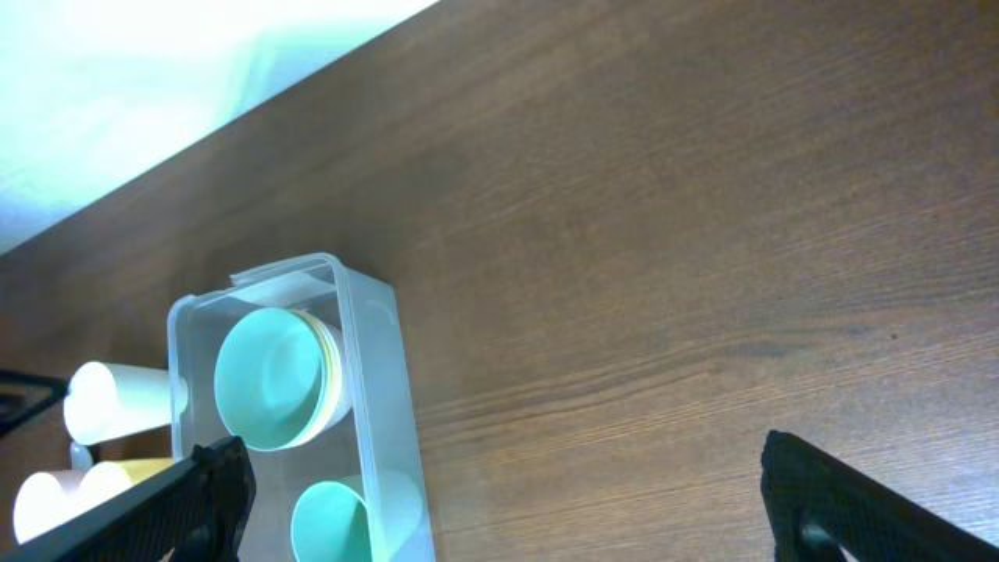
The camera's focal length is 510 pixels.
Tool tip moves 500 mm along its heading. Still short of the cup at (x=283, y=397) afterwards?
no
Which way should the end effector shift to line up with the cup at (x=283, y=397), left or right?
The cup at (x=283, y=397)? left.
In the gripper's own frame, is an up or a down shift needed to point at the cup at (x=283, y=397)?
The gripper should go down.
